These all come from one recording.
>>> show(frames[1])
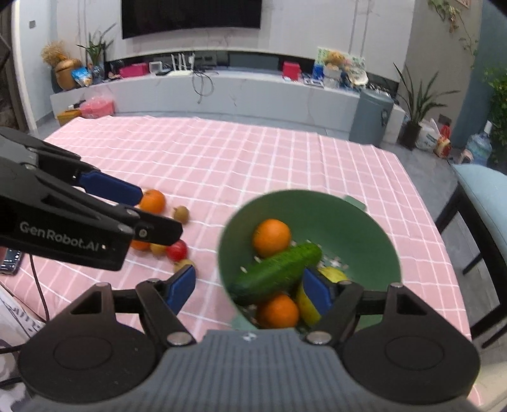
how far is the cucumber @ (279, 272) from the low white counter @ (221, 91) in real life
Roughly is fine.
Approximately 173 cm
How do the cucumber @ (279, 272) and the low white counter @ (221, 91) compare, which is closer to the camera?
The cucumber
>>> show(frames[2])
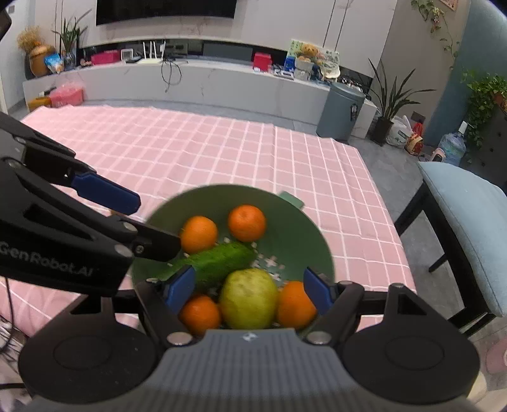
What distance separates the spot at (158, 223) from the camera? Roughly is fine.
Approximately 24 cm
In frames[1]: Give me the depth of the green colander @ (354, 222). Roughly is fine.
Approximately 28 cm
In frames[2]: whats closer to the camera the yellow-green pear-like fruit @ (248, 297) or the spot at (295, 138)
The yellow-green pear-like fruit @ (248, 297)
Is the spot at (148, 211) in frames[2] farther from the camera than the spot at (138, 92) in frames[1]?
No
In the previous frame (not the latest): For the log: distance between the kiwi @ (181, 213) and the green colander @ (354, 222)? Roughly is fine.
Approximately 24 cm
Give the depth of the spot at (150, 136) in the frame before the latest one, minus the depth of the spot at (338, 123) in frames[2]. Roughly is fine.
-88 cm
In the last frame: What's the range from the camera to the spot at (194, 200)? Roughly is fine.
Approximately 27 cm
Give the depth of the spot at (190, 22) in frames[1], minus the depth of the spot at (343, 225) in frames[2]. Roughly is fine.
100 cm
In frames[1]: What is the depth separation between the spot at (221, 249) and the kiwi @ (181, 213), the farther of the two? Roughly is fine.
Approximately 11 cm
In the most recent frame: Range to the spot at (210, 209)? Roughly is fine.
Approximately 28 cm
